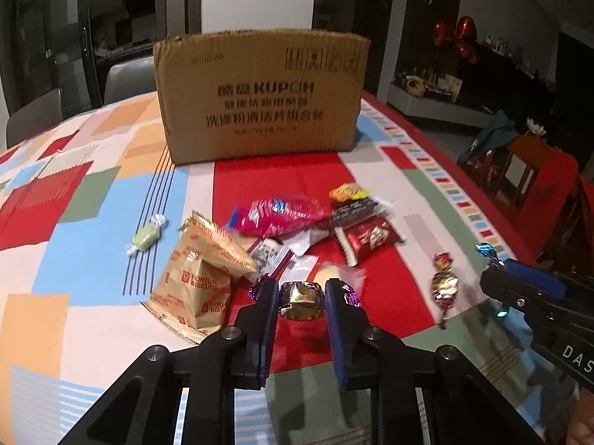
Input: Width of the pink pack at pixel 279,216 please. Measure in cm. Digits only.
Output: 3.0
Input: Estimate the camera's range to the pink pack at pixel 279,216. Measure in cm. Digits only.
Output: 19.4
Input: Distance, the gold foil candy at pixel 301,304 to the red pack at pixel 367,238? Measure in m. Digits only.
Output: 0.103
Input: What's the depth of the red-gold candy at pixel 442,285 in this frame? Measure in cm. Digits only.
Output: 17.3
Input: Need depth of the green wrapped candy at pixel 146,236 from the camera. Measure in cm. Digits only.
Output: 19.2
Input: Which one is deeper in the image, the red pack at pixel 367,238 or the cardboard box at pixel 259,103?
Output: cardboard box
